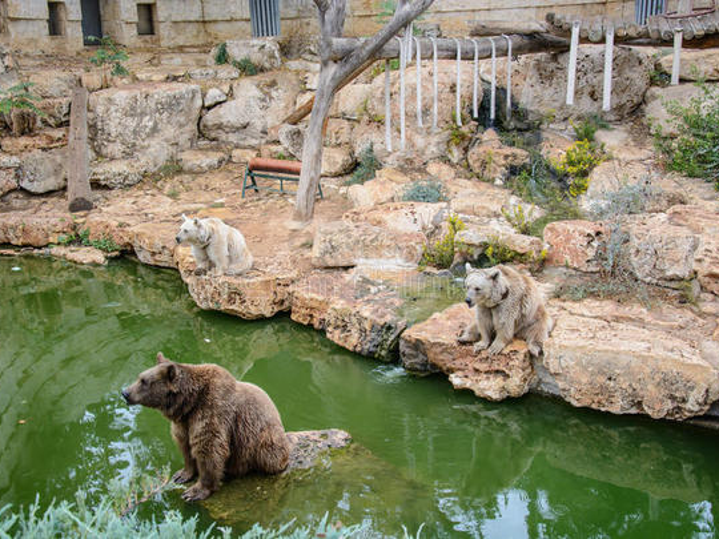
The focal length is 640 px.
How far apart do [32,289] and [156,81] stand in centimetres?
684

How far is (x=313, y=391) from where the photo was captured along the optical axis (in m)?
7.06

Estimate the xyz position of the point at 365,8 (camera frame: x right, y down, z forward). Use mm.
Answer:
(154, -6852, 16838)

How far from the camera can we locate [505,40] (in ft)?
35.5

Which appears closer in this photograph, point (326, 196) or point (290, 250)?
point (290, 250)

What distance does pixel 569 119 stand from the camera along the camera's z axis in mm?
11937

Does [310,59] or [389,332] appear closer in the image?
[389,332]

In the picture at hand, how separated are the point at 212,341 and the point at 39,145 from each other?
25.0 feet

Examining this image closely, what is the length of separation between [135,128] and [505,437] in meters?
10.8

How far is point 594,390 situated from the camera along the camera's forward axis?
6266 mm

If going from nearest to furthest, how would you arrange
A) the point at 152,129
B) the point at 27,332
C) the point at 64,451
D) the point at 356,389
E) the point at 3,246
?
the point at 64,451
the point at 356,389
the point at 27,332
the point at 3,246
the point at 152,129

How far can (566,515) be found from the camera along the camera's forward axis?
527cm

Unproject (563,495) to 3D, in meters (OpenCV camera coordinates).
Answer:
(1.74, 1.93, 5.51)

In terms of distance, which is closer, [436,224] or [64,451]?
[64,451]

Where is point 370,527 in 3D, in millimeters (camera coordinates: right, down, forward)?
(79, 1820, 4519)

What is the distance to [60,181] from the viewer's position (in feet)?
42.3

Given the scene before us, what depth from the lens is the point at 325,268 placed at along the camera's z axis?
353 inches

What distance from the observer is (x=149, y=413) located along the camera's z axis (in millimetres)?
6495

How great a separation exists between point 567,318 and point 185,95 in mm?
10574

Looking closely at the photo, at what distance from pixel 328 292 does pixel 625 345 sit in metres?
3.56

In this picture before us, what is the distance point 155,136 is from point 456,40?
696 centimetres

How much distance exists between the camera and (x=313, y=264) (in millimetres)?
8994

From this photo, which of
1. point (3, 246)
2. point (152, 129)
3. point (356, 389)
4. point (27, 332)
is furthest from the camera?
point (152, 129)
